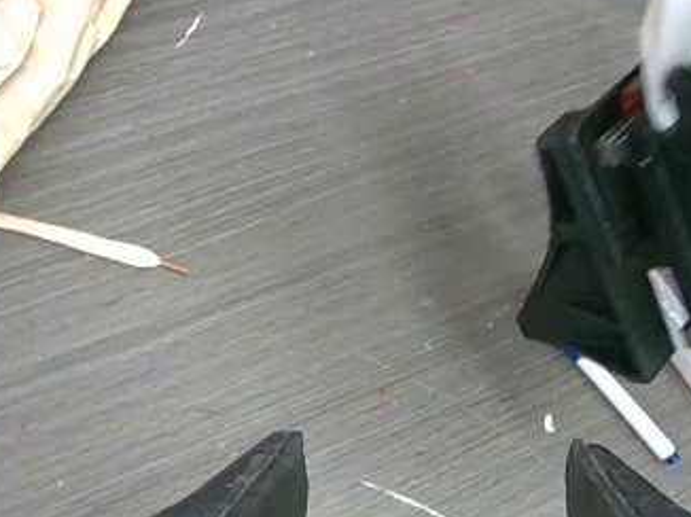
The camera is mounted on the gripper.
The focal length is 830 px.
Is the white pen at pixel (645, 433) to your left, gripper-wise?
Options: No | Yes
Answer: No
Robot, how far forward along the approach axis is the white pen at pixel (645, 433) from your fingertips?
Options: 0.084 metres | 0.045 metres | 0.154 metres | 0.025 metres
Answer: 0.154 metres
